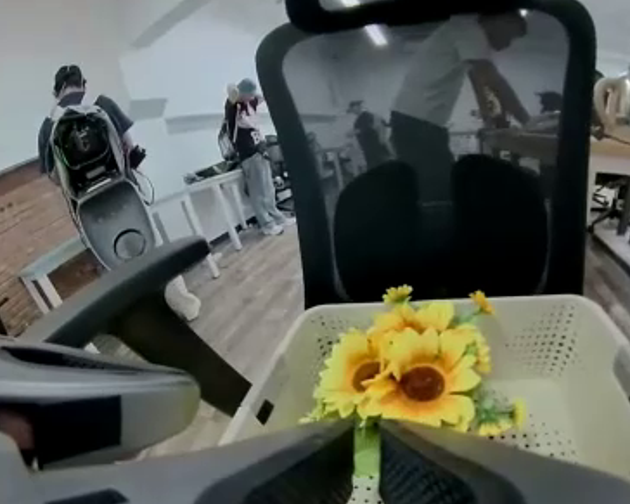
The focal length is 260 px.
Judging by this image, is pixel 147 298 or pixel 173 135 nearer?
pixel 147 298

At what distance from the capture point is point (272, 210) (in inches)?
121.63

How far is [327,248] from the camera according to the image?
16.53 inches

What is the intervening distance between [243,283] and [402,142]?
5.994 ft

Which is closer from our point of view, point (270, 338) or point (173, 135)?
point (270, 338)

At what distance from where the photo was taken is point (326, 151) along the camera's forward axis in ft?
1.315

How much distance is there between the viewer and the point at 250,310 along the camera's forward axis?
1620 millimetres

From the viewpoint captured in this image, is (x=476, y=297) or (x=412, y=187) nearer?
(x=476, y=297)

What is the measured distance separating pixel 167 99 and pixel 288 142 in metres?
2.699

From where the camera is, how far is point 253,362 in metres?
1.185

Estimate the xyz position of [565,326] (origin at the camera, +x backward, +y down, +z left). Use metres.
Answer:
(-0.221, 0.084, -0.303)

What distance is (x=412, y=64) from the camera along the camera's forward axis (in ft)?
1.088

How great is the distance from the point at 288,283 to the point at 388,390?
5.453 feet

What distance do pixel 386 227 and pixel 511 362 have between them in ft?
0.875

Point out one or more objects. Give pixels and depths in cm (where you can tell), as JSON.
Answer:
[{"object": "black office chair", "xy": [437, 103], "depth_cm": 32.6}, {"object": "basket", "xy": [601, 362]}]

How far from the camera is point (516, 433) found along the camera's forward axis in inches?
8.34

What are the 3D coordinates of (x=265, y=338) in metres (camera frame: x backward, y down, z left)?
(-1.327, 0.442, 0.266)

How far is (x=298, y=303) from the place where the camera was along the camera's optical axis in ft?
5.076
